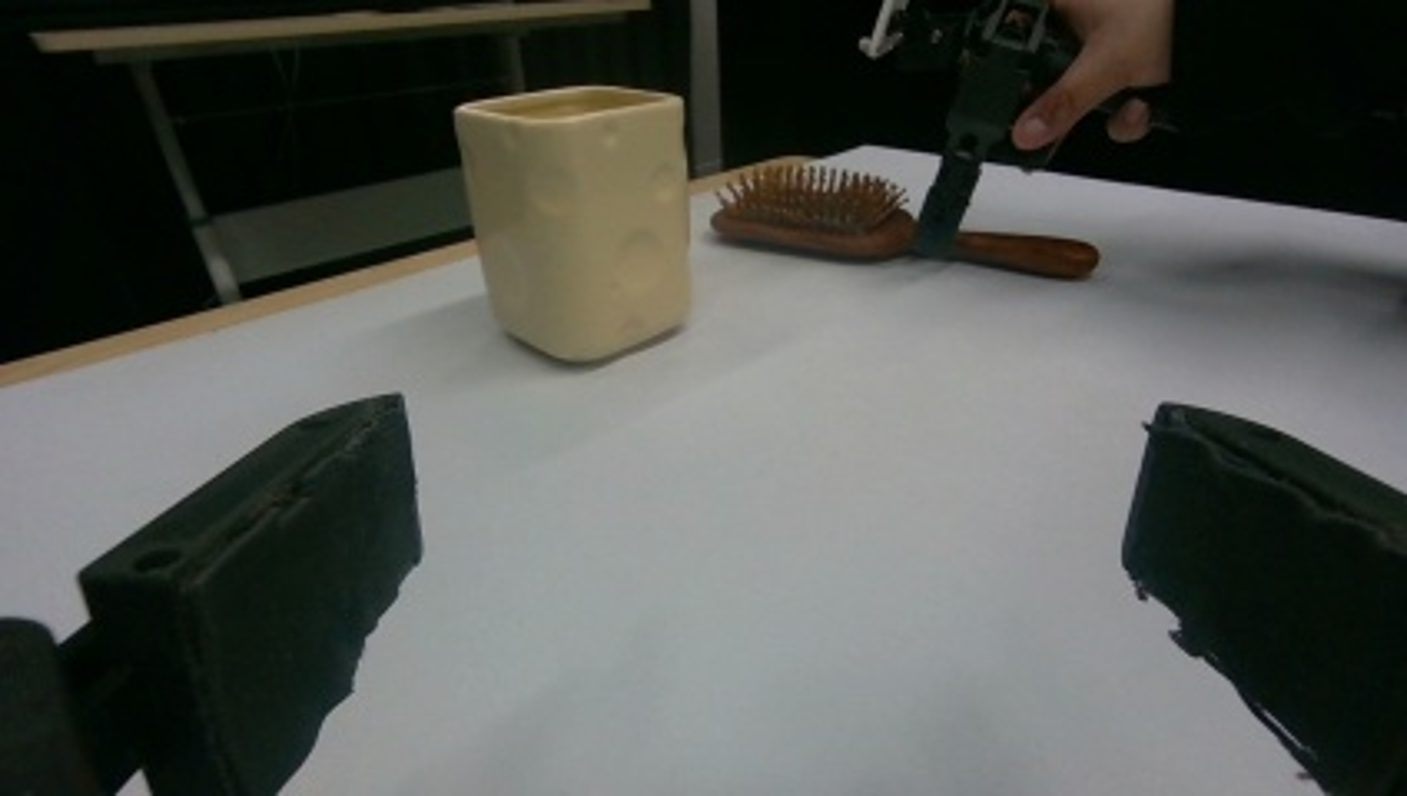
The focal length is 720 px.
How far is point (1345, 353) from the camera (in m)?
0.324
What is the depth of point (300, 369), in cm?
34.8
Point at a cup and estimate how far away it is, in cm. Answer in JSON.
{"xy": [582, 213], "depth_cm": 29.8}
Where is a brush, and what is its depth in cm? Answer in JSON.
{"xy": [814, 207], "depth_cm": 45.4}
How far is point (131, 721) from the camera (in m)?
0.058
